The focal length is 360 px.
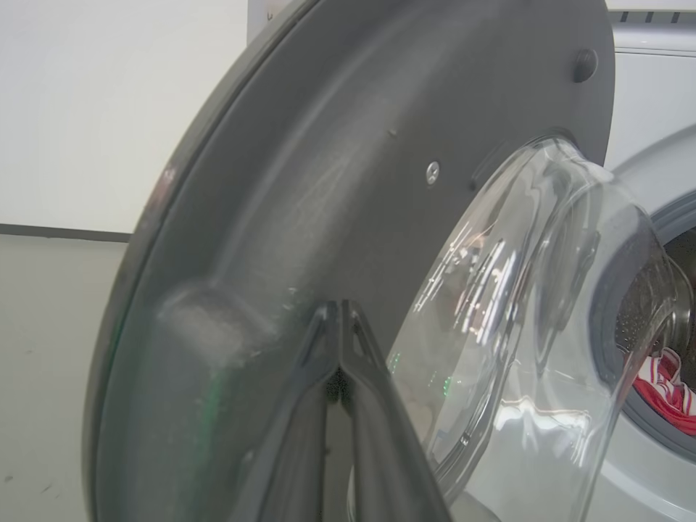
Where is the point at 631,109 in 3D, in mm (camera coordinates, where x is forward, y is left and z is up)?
(376, -301, 161)

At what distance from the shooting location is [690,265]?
0.650m

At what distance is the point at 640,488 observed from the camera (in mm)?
440

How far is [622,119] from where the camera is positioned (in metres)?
0.382

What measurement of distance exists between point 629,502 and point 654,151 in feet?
1.467

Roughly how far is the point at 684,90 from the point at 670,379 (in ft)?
1.220

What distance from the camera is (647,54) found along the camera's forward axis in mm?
360

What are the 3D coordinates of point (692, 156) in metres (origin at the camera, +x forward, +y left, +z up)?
(0.361, -0.357, 0.109)

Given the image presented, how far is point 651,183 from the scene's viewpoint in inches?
15.27

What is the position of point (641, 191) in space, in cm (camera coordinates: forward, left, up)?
(39.5, -32.9, 7.8)

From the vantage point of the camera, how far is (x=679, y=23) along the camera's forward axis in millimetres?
341

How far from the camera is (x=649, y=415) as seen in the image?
0.435 metres

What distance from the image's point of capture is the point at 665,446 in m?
0.422

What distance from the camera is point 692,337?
2.169 feet
